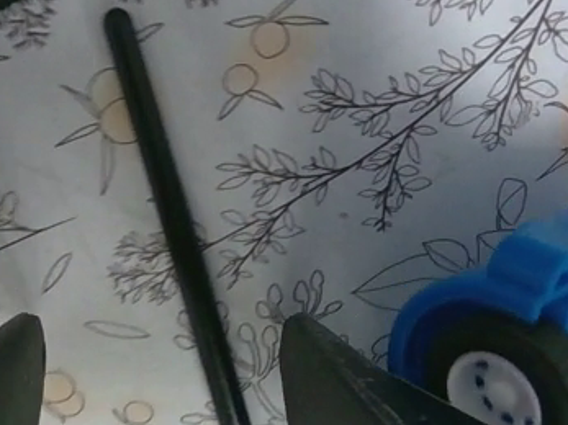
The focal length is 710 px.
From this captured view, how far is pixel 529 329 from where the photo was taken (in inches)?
4.17

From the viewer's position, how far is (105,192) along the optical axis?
0.456 ft

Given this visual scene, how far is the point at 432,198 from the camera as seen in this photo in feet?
0.487

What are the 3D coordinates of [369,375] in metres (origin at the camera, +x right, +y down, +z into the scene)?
(0.012, 0.024, 0.107)

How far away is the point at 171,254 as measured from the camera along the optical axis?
0.144 m

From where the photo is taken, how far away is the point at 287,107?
13.7cm

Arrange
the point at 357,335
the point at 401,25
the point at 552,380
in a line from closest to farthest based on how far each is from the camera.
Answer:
the point at 552,380
the point at 401,25
the point at 357,335

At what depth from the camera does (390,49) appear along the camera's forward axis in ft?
0.445

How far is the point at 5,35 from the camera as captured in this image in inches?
4.92

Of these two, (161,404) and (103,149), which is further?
(161,404)

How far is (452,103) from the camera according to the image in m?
0.141

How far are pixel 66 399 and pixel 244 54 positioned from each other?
0.087m

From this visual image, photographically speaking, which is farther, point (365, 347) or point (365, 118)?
point (365, 347)

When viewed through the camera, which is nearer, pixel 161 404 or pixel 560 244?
pixel 560 244

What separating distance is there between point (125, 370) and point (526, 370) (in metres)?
0.087

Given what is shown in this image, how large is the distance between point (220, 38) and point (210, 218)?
0.036 m

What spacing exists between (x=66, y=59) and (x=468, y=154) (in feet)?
0.260

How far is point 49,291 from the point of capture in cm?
14.6

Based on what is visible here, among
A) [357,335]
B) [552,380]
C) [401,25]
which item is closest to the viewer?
[552,380]

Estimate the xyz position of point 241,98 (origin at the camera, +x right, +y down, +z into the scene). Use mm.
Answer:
(-9, -21, 135)

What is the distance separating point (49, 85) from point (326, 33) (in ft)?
0.171

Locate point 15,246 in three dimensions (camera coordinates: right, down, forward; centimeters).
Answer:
(-5.6, 0.7, 14.1)

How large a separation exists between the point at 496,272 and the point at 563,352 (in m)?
0.014
